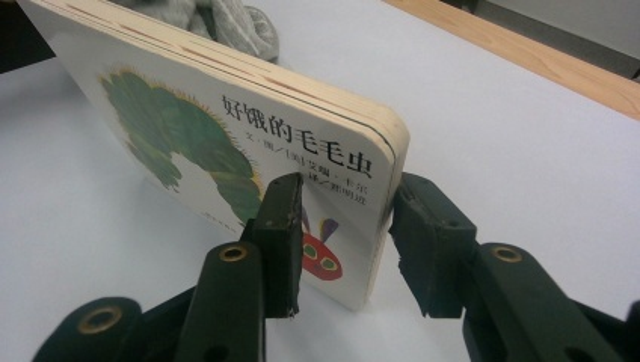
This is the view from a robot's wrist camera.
Operator: Locate a board book with one point.
Robot: (249, 142)
Operator: Find the distance between the surface at (293, 166) and the camera. Give it in millimeters.
Robot: 96
